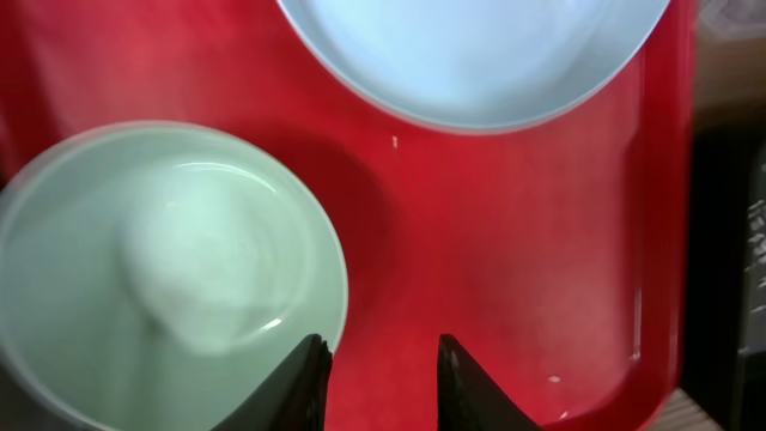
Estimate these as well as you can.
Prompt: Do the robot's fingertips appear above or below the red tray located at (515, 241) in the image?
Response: Below

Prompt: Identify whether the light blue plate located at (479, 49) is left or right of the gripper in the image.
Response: Right

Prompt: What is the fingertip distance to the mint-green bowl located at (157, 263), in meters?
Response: Approx. 0.124m

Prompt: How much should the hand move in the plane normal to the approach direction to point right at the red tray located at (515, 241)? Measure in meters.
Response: Right 0.070m, down 0.029m

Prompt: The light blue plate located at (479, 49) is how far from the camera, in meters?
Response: Approx. 0.180m

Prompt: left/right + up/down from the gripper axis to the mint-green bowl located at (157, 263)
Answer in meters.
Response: Left 0.099m, down 0.021m

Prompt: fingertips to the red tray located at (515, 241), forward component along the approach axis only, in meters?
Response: Approx. 0.107m

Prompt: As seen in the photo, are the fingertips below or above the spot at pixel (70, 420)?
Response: Above

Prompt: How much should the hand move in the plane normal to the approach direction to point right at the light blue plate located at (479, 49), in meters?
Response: Right 0.045m, up 0.063m

